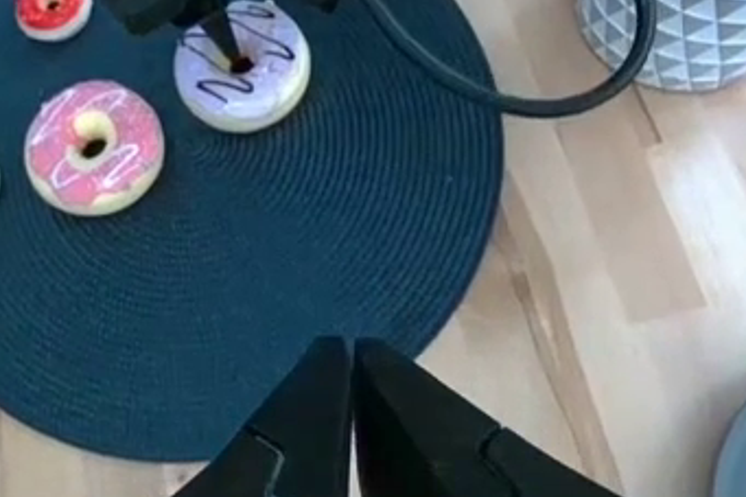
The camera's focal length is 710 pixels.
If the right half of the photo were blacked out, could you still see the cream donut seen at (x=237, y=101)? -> Yes.
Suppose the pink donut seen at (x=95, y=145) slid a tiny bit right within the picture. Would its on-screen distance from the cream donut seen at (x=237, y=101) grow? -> No.
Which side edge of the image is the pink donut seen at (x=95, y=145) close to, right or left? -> Left.
